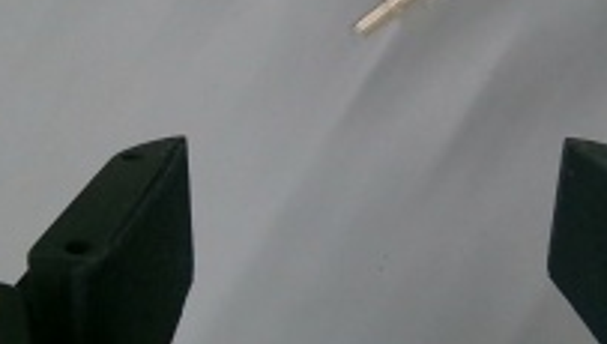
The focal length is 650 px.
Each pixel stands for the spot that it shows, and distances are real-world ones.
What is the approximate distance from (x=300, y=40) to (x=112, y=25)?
8.8cm

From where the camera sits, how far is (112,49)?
25.8 cm

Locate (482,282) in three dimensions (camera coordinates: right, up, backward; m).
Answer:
(0.047, -0.029, -0.167)

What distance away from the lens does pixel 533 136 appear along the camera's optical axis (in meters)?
0.173

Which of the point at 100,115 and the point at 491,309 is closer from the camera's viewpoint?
the point at 491,309

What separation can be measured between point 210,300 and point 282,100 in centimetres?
6.8

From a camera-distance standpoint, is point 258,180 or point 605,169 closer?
point 605,169

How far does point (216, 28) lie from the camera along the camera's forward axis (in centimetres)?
23.7

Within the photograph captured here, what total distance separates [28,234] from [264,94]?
10.6 cm

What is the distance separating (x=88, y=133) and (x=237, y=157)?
0.227ft

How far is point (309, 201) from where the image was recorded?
7.78 inches

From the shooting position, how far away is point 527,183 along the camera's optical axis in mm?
170

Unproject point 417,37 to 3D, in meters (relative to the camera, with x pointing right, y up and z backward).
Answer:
(0.035, 0.041, -0.199)

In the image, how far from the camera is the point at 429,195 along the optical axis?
18.1 centimetres

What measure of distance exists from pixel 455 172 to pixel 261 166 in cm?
6.3

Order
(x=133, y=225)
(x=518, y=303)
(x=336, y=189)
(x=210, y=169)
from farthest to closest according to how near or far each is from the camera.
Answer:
(x=210, y=169) > (x=336, y=189) > (x=518, y=303) > (x=133, y=225)

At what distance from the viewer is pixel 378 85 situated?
0.200 meters

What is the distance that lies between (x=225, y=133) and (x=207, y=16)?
50 millimetres

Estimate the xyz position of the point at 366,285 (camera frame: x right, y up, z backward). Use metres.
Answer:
(0.018, -0.032, -0.181)

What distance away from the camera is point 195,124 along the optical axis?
0.746 ft

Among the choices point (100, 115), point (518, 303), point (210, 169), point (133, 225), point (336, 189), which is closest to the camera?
point (133, 225)

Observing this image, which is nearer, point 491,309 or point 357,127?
point 491,309

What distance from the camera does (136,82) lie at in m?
0.247
